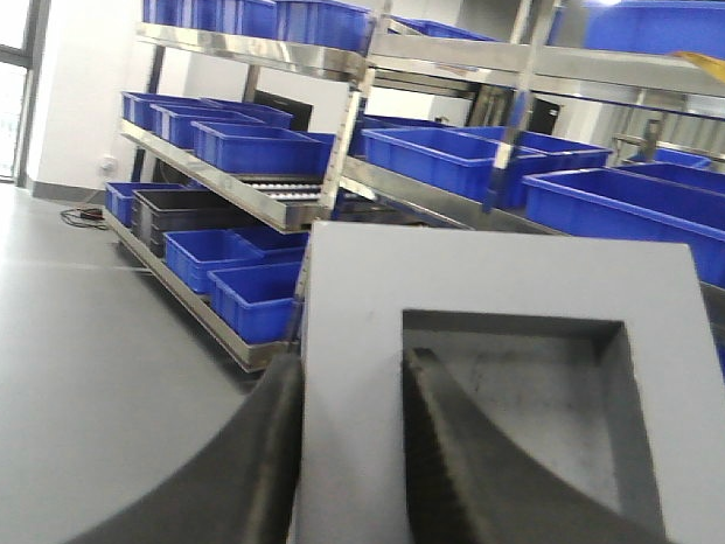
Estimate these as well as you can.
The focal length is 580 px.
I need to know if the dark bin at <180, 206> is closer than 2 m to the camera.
no
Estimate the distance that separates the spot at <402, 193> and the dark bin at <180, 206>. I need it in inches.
69.5 in
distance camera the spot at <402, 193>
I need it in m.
1.752 m
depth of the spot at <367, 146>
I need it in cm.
188.0 cm
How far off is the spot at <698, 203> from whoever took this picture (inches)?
58.0 in
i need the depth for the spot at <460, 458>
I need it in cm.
8.0 cm
